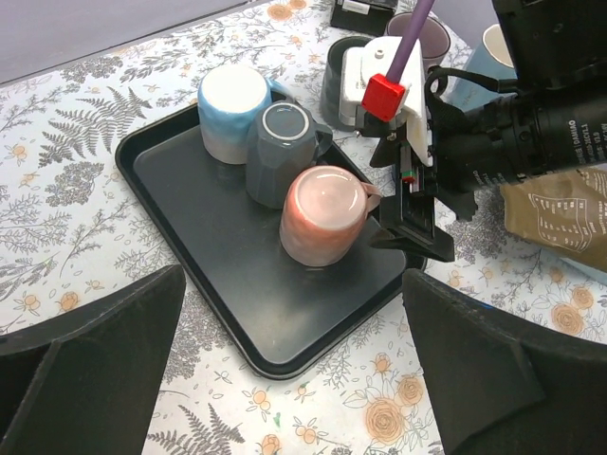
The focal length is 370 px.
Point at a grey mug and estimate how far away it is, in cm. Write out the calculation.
Position in the image: (287, 142)
Edge pixels: (249, 130), (301, 170)
Size in pixels = √((301 - 249)² + (170 - 130)²) = 66 px
Actual size ≈ 6.6 cm
Distance from the camera = focal length × actual size / size in pixels = 370 × 6.6 / 66 = 37.0 cm
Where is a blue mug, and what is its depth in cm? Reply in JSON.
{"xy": [489, 61], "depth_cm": 45.8}
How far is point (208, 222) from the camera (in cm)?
43.8
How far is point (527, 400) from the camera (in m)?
0.07
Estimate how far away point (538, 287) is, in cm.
45.5
